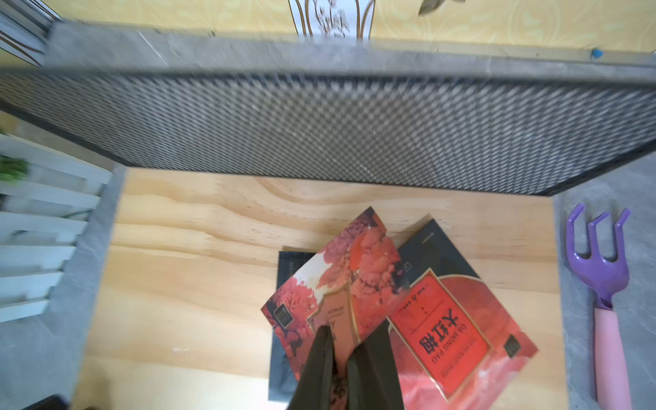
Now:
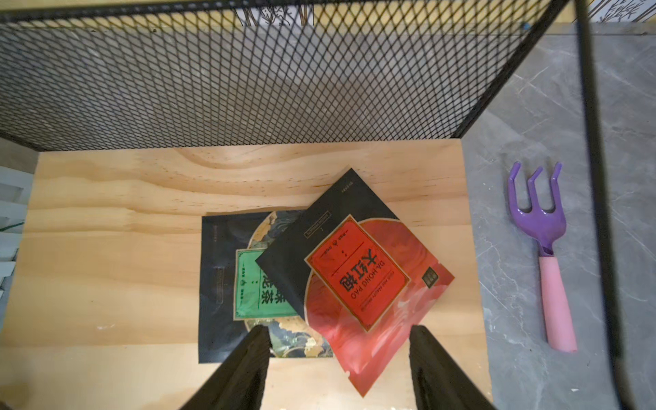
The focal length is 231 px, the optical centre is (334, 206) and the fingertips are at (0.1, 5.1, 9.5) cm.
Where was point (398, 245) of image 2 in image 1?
[480, 307]
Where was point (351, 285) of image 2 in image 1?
[431, 347]
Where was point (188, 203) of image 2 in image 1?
[265, 234]
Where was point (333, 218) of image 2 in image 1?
[413, 270]
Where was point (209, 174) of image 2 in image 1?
[286, 207]
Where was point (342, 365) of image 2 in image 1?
out of view
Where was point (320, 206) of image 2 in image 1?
[400, 256]
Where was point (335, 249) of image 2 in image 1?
[414, 304]
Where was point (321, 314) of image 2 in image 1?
[399, 374]
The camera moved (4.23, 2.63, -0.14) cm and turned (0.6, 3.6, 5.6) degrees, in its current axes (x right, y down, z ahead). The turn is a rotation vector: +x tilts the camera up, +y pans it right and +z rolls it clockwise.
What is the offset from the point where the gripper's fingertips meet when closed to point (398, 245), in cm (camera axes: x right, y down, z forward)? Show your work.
Match in image 1: (480, 307)
Lens distortion: small
With the camera's turn undone = (480, 307) rotated by (-0.6, -3.6, -5.6) degrees = (470, 292)
Disparity in x = 470 - 398 = 72 px
Pixels from centre = 470 - 334 = 136 px
Depth = (focal length × move right - pixels from centre × move ahead) / disparity = (231 × 4.23 - 136 × (-0.14)) / 72 = (977.13 - (-19.04)) / 72 = 996.17 / 72 = 13.8 cm
Right of the camera ≈ 3.9 cm
Down from the camera ≈ 2.2 cm
From the fingertips = (right, down, depth) - fingertips = (3.9, 2.2, 13.8) - (0.1, 5.1, 9.5) = (3.8, -2.9, 4.3) cm
If I closed now, would that point be between the fingertips? no
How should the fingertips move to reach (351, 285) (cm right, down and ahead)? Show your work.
Match in image 1: (431, 347)
Lens distortion: small
With the camera's turn undone = (431, 347) rotated by (-0.6, -3.6, -5.6) degrees = (428, 337)
Disparity in x = 428 - 351 = 77 px
Pixels from centre = 428 - 334 = 94 px
Depth = (focal length × move right - pixels from centre × move ahead) / disparity = (231 × 4.23 - 94 × (-0.14)) / 77 = (977.13 - (-13.16)) / 77 = 990.29 / 77 = 12.9 cm
Right of the camera ≈ 1.0 cm
Down from the camera ≈ 4.1 cm
From the fingertips = (right, down, depth) - fingertips = (1.0, 4.1, 12.9) - (0.1, 5.1, 9.5) = (0.9, -1.0, 3.4) cm
If I closed now, would that point be between the fingertips? no
